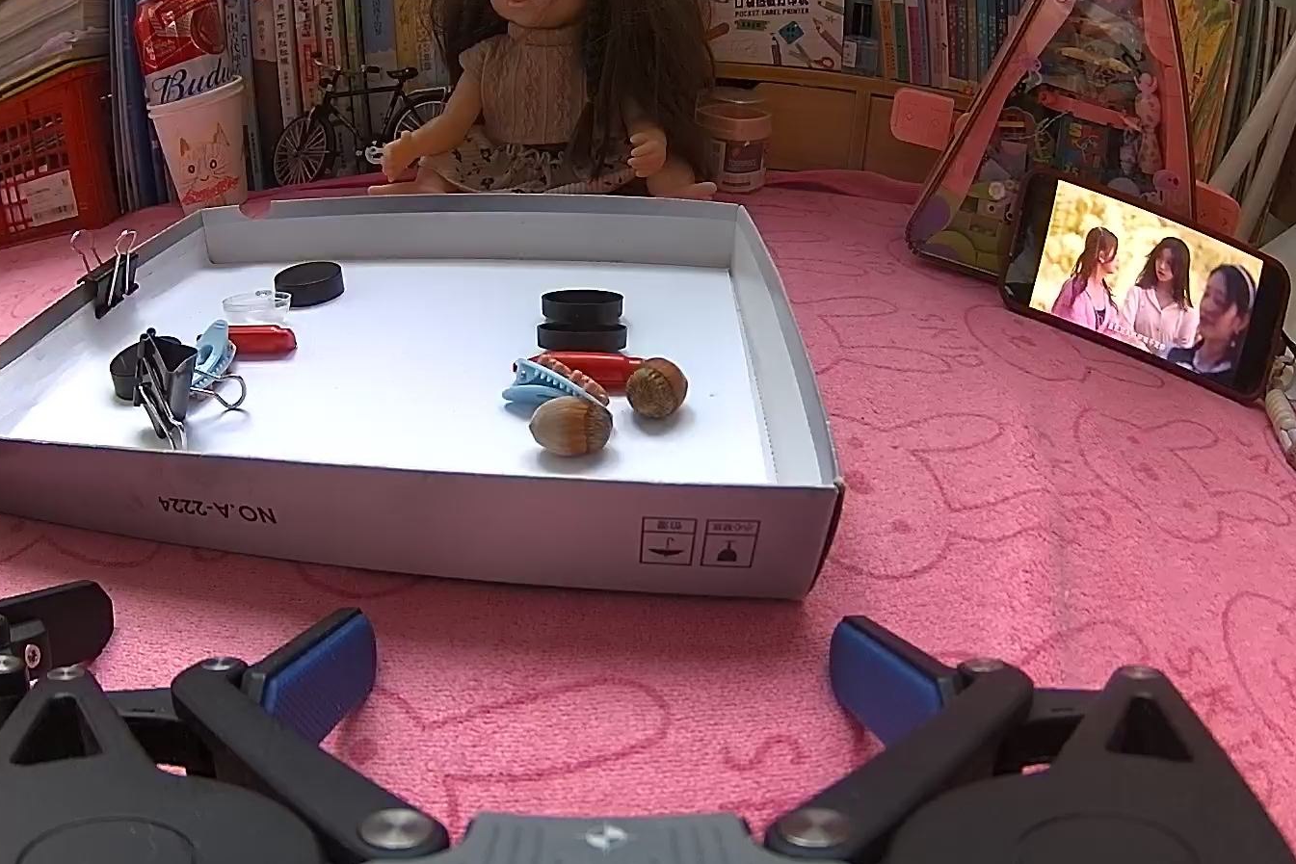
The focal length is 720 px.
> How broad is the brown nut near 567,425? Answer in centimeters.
2.4 cm
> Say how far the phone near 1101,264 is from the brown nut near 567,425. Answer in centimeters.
29.6 cm
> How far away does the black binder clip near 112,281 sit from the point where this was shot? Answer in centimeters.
27.3 cm
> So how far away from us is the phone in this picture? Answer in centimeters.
30.0 cm
